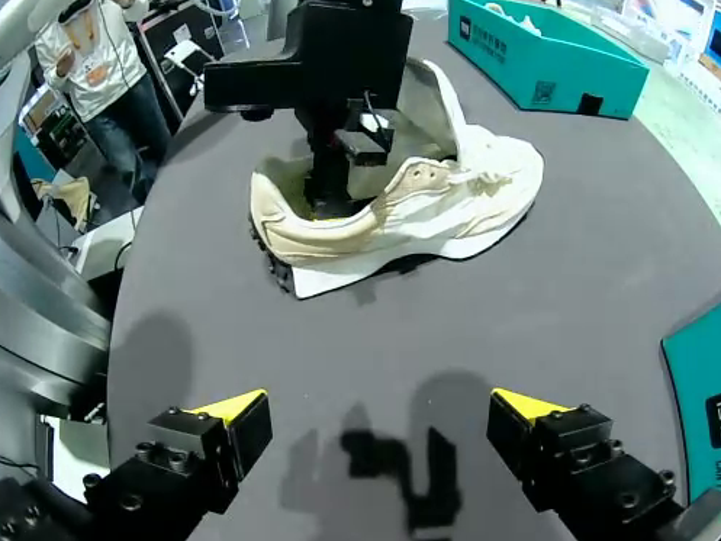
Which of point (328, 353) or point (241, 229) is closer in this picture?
point (328, 353)

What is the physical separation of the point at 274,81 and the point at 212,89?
3.6cm

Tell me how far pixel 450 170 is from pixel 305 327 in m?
0.176

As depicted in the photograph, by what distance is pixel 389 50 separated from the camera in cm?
14.2

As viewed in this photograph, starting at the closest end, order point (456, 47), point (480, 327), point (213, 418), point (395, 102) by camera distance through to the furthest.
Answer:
point (213, 418) < point (395, 102) < point (480, 327) < point (456, 47)

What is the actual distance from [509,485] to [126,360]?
1.308ft

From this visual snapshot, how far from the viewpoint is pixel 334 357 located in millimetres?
247

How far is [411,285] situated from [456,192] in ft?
0.301

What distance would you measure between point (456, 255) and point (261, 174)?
0.594 feet

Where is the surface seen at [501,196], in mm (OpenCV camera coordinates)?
(124, -67, 248)

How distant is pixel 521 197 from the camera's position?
0.254 meters

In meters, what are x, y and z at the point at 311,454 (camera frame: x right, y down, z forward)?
(-0.041, 0.143, 0.208)

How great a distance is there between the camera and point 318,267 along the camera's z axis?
0.877 ft

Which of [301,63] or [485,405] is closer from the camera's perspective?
[301,63]

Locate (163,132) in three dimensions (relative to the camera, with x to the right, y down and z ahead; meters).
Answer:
(-0.945, -0.663, 1.138)

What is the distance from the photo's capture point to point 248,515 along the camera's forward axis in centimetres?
18.2

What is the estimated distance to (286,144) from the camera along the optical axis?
0.405 metres

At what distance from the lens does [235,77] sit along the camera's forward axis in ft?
0.429

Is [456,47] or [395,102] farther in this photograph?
[456,47]

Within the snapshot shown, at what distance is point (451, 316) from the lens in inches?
9.94

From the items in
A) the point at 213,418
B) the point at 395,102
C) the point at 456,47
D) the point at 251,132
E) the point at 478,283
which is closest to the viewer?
the point at 213,418

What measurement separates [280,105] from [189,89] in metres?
2.071

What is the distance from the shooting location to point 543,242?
27.7cm
